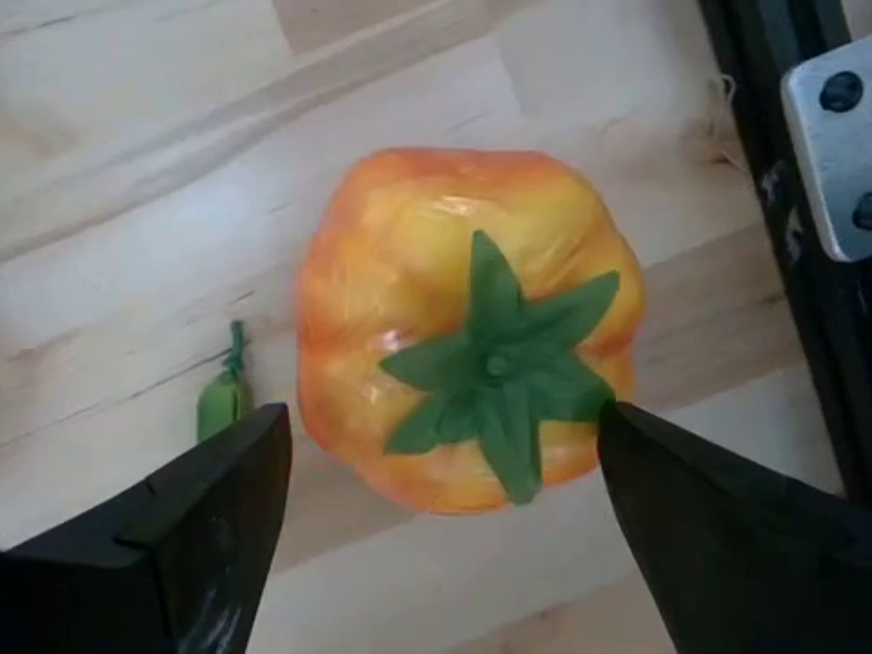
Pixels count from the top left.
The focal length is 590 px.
To line up with the tiny green chilli at x=222, y=400, should the gripper head left or head right?
A: right B: left
B
Horizontally, relative to the orange pepper at x=465, y=355, is the rail at x=820, y=291 left or right in the picture?
A: right B: left
A
Moving 10 centimetres along the pointing direction, do the gripper's fingertips undershoot the rail at x=820, y=291?
A: Yes B: No
B
